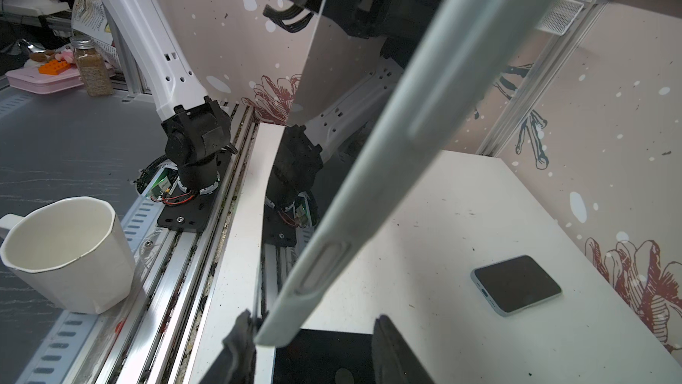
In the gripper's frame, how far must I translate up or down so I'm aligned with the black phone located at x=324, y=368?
down 23.6 centimeters

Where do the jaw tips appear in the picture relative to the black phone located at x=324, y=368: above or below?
above

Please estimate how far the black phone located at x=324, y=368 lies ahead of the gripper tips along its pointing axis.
11.6 centimeters

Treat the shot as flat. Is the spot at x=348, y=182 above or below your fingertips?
above

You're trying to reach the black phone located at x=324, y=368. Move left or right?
right

